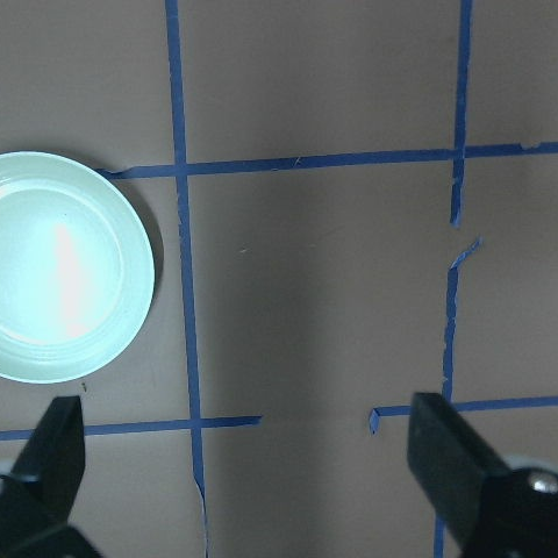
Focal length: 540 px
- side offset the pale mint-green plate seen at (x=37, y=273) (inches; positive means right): -6.5
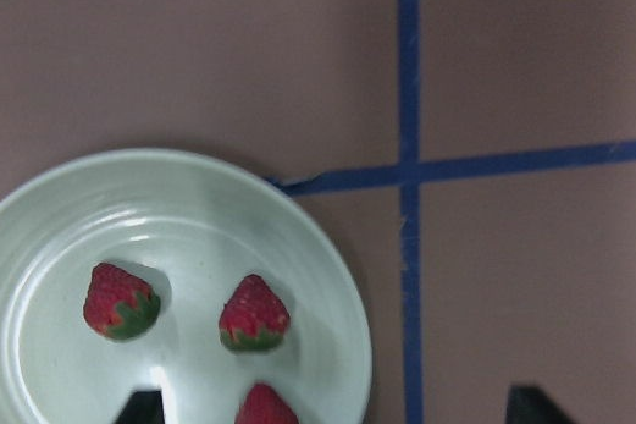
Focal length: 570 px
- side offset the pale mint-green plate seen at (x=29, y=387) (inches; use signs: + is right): -5.5
